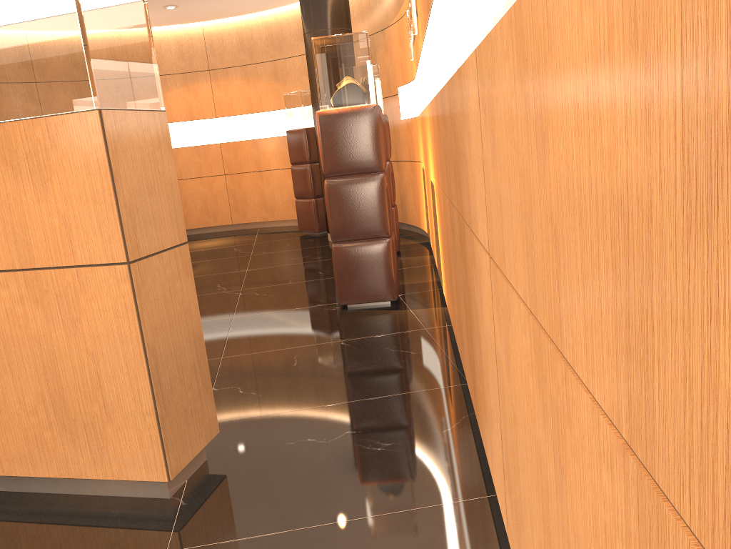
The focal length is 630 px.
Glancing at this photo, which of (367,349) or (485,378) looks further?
(367,349)

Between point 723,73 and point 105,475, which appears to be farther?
point 105,475

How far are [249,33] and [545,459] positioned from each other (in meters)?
9.92

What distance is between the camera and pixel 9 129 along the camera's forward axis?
2162 millimetres

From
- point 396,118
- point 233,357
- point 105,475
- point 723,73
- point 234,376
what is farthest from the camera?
point 396,118

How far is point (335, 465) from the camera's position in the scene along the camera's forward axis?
2.55 m

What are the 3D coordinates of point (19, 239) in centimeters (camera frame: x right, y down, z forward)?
(-123, -13, 226)

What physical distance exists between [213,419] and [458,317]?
1.26 m

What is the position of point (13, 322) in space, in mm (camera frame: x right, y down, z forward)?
(-1306, 176, 2346)

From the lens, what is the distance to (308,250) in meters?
7.82

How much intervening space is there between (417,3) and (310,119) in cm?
435

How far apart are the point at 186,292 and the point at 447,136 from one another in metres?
1.28

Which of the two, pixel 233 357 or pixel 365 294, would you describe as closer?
pixel 233 357

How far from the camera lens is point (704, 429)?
1.48ft

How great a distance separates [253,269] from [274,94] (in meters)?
4.08

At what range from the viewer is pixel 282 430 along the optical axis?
291 centimetres

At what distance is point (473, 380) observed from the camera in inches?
101

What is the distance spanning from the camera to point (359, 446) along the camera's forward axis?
268 centimetres

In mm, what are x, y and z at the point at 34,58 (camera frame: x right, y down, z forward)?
(-1089, -711, 2084)

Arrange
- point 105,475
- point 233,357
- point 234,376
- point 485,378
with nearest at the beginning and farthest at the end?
point 485,378 < point 105,475 < point 234,376 < point 233,357

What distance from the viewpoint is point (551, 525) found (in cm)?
110

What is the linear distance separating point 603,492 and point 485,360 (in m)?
1.25

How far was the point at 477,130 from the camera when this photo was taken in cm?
165
